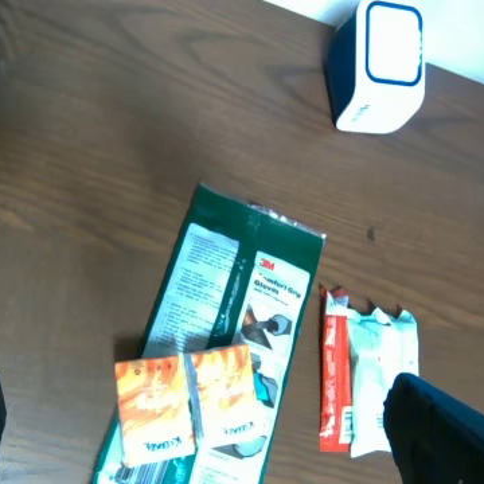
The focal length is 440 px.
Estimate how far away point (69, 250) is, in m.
0.39
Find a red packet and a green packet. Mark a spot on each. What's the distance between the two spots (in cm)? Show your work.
Red packet: pixel (336, 417), depth ~ 39.6 cm
Green packet: pixel (231, 300), depth ~ 40.2 cm
Gap across the image ~ 14.3 cm
Depth gap = 40.2 - 39.6 = 0.6 cm
Total distance = sqrt(gap across the image**2 + depth gap**2) = sqrt(14.3**2 + 0.6**2) = 14.3 cm
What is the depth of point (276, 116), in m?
0.49
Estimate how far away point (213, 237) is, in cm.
41.9
